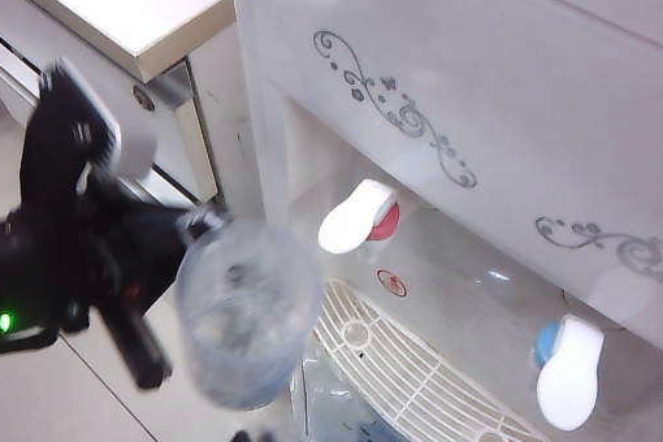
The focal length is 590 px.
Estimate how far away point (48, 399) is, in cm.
105.5
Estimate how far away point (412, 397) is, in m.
0.429
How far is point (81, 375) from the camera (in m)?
1.077
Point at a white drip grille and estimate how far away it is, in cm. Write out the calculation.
Location: (421, 395)
Edge pixels: (409, 441), (462, 374)
Span in the image = sqrt((462 - 409)^2 + (441 - 374)^2) = 85 px
True span: about 6.2 cm
Distance from the camera = focal length * true span / span in the image = 590 * 6.2 / 85 = 43.0 cm
